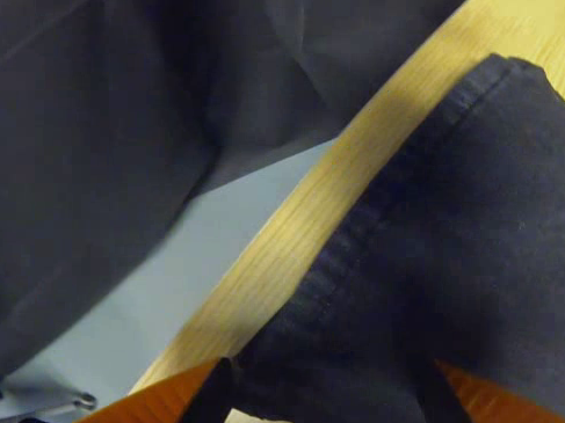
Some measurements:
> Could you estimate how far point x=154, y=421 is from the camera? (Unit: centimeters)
~9.5 cm
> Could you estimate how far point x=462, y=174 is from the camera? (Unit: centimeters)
~13.5 cm
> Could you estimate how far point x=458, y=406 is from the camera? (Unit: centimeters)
~9.9 cm
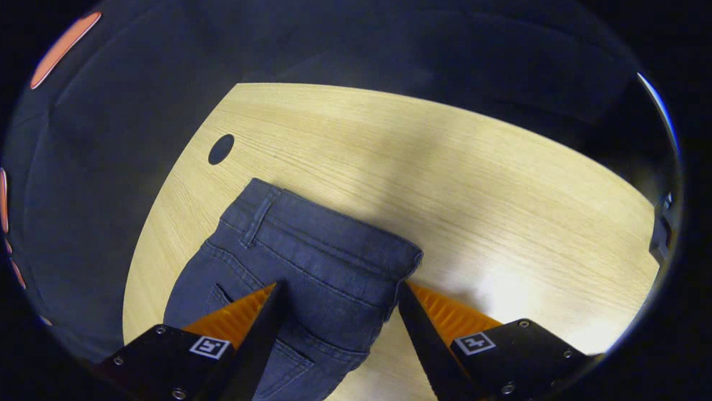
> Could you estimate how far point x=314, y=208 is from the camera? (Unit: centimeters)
~19.8 cm
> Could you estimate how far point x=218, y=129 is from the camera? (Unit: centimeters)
~35.0 cm
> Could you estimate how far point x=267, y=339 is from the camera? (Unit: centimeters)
~10.6 cm
